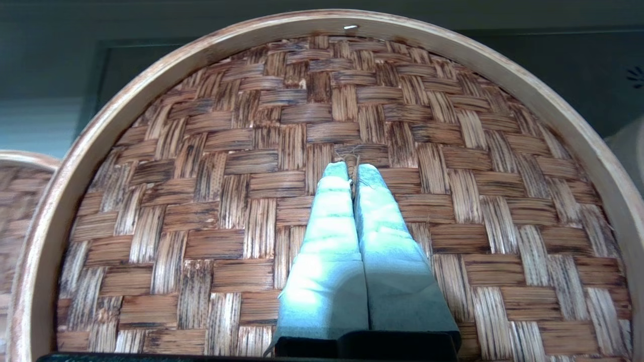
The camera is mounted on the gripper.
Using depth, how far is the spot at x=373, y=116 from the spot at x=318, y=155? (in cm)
3.7

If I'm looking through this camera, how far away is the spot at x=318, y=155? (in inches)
6.2

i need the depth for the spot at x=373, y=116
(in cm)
17.0

